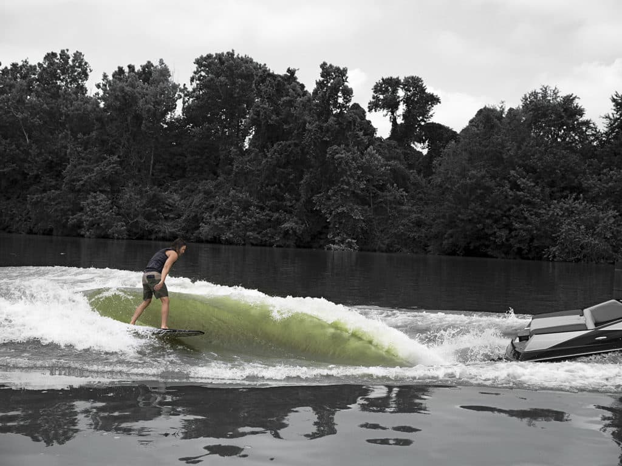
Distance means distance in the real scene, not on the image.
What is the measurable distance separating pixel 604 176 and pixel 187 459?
56.9m

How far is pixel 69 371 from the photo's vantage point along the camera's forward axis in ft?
31.1

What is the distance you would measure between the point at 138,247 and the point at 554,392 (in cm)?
4299

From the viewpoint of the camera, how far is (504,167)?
193 feet

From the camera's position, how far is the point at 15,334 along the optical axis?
39.2 feet

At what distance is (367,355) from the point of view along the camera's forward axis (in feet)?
37.2

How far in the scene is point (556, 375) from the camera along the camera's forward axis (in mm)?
9641

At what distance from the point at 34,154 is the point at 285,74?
31.9 metres

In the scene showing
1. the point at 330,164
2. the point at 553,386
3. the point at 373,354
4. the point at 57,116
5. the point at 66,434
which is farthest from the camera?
the point at 57,116

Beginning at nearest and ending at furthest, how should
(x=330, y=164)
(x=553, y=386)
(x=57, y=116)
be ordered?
(x=553, y=386)
(x=330, y=164)
(x=57, y=116)

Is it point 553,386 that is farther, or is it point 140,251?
point 140,251

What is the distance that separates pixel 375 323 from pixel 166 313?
420 centimetres

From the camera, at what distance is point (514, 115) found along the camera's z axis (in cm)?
5997

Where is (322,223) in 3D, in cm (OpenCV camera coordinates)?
(118, -99, 6359)

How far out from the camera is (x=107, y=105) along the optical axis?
70.4 m

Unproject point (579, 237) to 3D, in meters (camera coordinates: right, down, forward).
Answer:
(22.39, 0.38, 50.62)

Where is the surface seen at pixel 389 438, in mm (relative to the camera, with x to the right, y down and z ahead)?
(840, 2202, 6473)

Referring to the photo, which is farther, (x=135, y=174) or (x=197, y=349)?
(x=135, y=174)

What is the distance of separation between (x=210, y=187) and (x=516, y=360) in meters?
61.6

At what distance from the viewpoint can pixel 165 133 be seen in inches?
2955

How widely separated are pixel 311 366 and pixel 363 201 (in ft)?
181

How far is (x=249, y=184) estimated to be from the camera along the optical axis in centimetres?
6756

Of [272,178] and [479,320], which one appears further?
[272,178]
